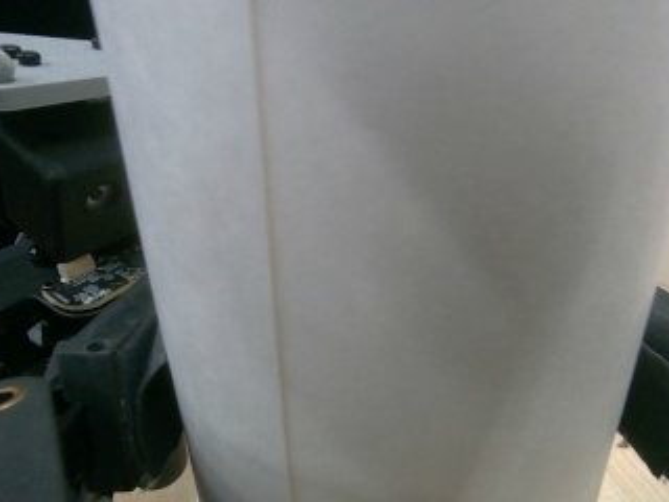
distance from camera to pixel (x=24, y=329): 11.2 centimetres
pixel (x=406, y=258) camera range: 4.5 centimetres
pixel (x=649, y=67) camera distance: 4.0 centimetres
